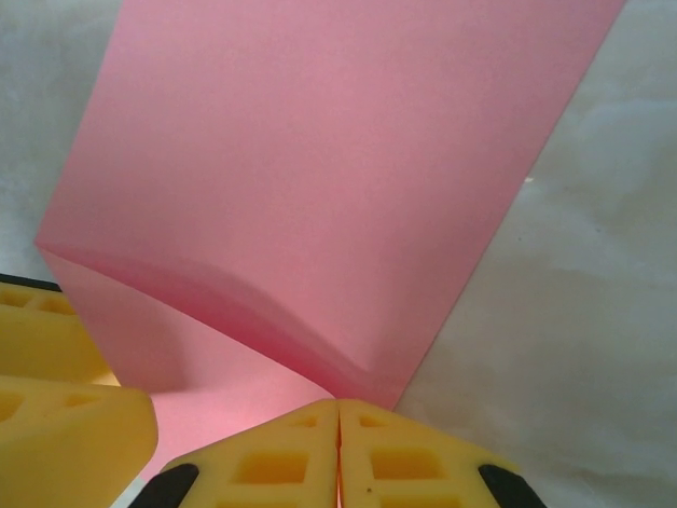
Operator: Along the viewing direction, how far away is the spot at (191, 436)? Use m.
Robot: Approximately 0.115 metres.
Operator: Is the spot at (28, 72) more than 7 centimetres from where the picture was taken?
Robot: yes
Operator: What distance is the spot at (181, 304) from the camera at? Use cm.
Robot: That's 11.8 centimetres.
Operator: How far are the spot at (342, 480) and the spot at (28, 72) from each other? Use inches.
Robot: Approximately 6.1 inches.
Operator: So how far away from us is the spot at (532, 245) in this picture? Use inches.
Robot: It's roughly 3.0 inches from the lens.
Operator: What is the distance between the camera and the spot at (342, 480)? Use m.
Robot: 0.062 metres.
